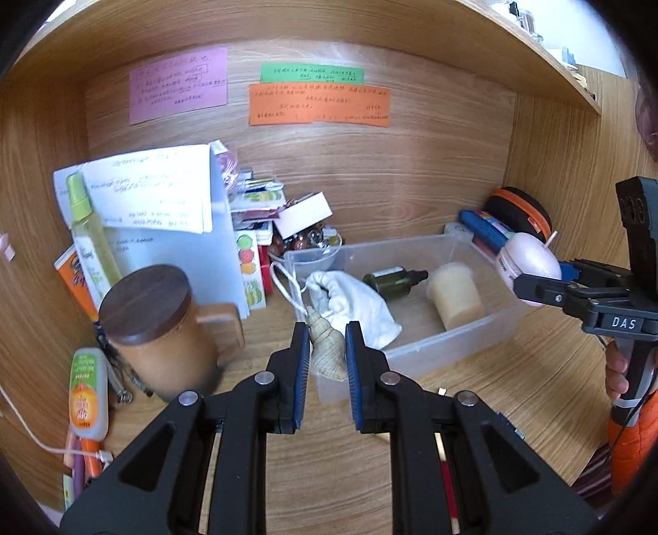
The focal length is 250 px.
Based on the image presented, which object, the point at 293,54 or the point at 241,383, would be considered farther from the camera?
the point at 293,54

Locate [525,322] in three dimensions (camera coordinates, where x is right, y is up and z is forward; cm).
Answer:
(29.8, -8.4, 29.2)

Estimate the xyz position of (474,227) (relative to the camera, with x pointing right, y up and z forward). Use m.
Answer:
(0.288, 0.077, 0.439)

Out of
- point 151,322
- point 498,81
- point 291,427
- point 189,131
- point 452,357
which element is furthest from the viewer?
point 498,81

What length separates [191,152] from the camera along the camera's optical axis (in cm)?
15.3

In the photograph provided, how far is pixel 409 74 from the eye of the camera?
0.30 meters

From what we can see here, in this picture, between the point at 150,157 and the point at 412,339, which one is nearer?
the point at 150,157

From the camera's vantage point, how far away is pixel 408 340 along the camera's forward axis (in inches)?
11.03

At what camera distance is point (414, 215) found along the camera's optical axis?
453mm

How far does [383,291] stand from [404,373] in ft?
0.36

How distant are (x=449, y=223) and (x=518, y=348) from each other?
302mm

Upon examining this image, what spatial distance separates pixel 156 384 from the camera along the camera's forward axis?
0.538 ft

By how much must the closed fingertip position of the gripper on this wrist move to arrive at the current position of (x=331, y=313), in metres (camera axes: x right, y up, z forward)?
(0.003, -0.008, 0.100)

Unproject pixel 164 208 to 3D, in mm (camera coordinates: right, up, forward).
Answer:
(-135, 48, 172)

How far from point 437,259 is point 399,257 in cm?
7.4

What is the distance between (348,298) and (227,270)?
13.7cm

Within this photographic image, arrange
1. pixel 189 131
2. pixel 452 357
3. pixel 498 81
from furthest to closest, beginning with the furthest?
pixel 498 81
pixel 189 131
pixel 452 357

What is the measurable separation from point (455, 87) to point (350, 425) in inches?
20.30

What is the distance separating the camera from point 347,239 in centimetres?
43.9

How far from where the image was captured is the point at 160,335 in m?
0.14

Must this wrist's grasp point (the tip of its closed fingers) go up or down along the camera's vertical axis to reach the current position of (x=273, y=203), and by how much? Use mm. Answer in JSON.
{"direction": "up", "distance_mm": 104}

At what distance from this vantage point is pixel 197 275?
10.24 inches

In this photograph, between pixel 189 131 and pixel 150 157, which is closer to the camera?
pixel 150 157

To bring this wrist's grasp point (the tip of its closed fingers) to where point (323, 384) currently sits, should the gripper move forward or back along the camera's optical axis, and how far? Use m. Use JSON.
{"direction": "forward", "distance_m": 0.061}

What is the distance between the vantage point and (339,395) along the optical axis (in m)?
0.21

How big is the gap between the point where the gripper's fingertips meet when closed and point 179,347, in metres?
0.12

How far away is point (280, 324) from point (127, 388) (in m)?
0.21
